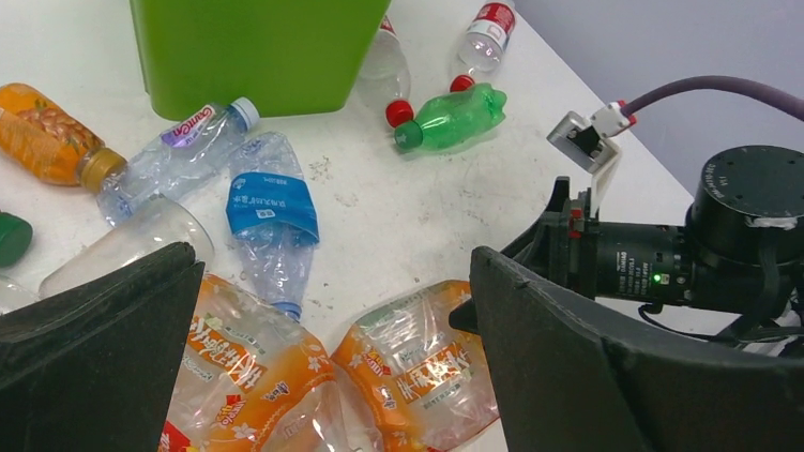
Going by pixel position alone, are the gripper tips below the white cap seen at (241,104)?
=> Yes.
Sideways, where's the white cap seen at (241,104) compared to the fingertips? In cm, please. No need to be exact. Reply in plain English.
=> With respect to the gripper tips, the lateral displacement of the white cap seen at (241,104) is 11 centimeters left.
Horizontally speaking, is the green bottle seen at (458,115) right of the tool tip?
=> yes
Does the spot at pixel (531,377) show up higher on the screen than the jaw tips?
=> No.
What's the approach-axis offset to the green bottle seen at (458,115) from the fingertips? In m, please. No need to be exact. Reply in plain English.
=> In the gripper's forward direction, the gap from the tips to the green bottle seen at (458,115) measures 0.35 meters.
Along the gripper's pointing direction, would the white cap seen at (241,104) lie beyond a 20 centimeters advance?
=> yes
